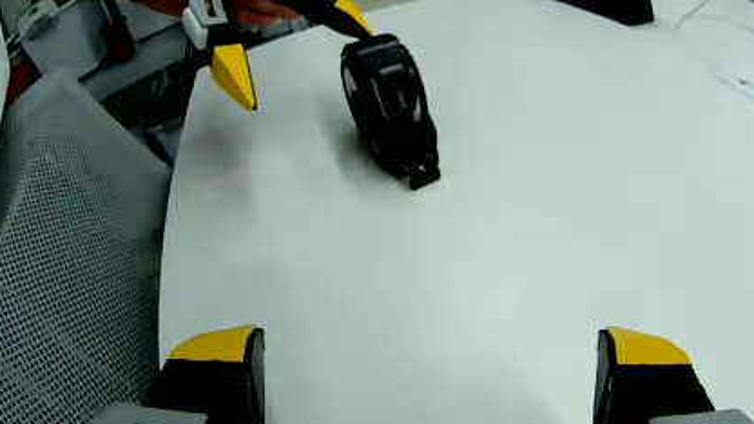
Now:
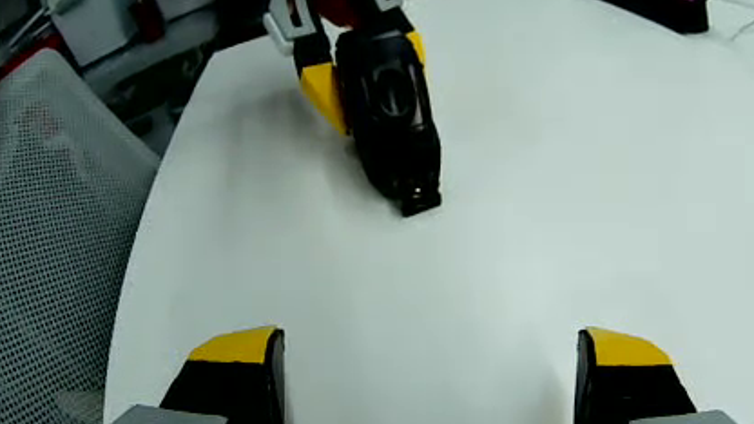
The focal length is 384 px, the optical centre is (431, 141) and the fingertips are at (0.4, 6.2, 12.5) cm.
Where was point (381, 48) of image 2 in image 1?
[383, 55]
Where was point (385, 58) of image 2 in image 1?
[388, 63]
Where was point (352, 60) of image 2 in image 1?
[357, 63]
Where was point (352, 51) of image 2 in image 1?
[358, 58]
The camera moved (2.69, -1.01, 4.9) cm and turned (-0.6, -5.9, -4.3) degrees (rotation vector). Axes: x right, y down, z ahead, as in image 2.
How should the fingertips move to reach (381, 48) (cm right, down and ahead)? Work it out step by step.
Match in image 1: (383, 55)
Lens distortion: small
Without the rotation = (383, 55) rotated by (0.6, 5.9, 4.3) degrees = (429, 49)
Disparity in x = 429 - 381 = 48 px
Pixels from centre = 429 - 431 = -2 px
Depth = (focal length × move right - pixels from centre × move ahead) / disparity = (384 × 2.69 - (-2) × 4.9) / 48 = (1032.96 - (-9.8)) / 48 = 1042.76 / 48 = 21.7 cm
Right of the camera ≈ -2.9 cm
Down from the camera ≈ -5.4 cm
From the fingertips = (right, down, depth) - fingertips = (-2.9, -5.4, 21.7) - (0.4, 6.2, 12.5) = (-3.3, -11.6, 9.2) cm
Would closing now pinch that exact spot? no
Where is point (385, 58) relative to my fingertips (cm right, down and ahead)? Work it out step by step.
Match in image 1: (388, 63)
Lens distortion: small
Without the rotation = (388, 63) rotated by (0.6, 5.9, 4.3) degrees = (434, 58)
Disparity in x = 434 - 385 = 49 px
Pixels from centre = 434 - 431 = 3 px
Depth = (focal length × move right - pixels from centre × move ahead) / disparity = (384 × 2.69 - 3 × 4.9) / 49 = (1032.96 - 14.7) / 49 = 1018.26 / 49 = 20.8 cm
Right of the camera ≈ -2.6 cm
Down from the camera ≈ -4.6 cm
From the fingertips = (right, down, depth) - fingertips = (-2.6, -4.6, 20.8) - (0.4, 6.2, 12.5) = (-3.0, -10.8, 8.3) cm
Would closing now pinch that exact spot? no
